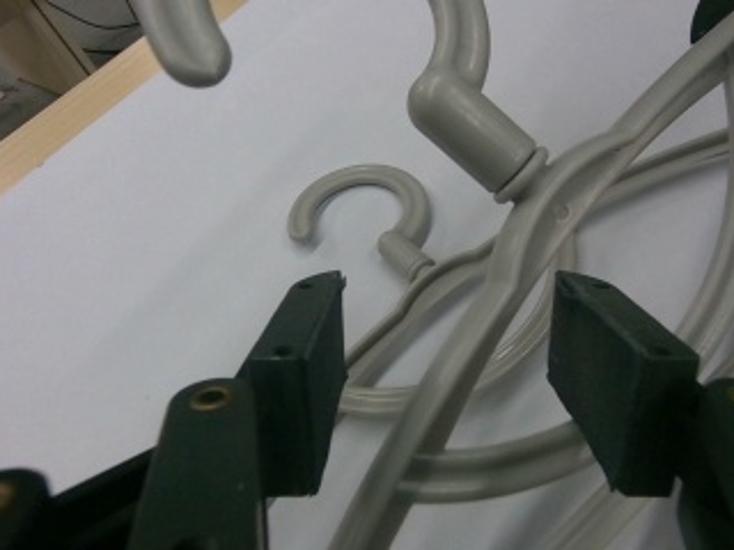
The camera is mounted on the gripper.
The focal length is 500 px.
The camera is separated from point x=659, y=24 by 10.5 in.
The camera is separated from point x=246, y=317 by 8.5 in.
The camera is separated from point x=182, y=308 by 9.0 in.
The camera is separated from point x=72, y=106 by 15.1 in.
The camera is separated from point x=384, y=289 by 8.2 in.
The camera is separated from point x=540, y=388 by 6.8 in.
